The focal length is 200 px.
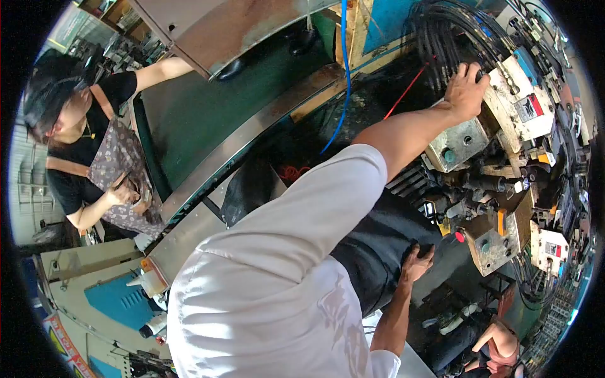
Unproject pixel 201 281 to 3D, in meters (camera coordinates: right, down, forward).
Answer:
(-0.084, 0.076, 0.123)

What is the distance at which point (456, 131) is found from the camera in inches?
20.46

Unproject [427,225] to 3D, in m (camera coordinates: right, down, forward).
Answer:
(0.746, 0.254, 1.025)

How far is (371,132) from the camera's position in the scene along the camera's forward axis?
10.03 inches

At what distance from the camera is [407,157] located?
0.27 metres

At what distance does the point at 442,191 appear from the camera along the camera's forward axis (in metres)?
0.97

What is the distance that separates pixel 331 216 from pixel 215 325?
148 mm

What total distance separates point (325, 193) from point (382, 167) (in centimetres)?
8.6

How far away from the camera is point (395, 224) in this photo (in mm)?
594

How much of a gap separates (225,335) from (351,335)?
1.018 feet

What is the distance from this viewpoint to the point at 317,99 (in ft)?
2.33

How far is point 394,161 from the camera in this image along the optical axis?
0.26 m

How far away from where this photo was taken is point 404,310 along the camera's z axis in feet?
1.30

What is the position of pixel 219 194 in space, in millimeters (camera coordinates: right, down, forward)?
(-337, 38, 693)

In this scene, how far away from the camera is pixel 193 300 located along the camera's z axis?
0.376ft
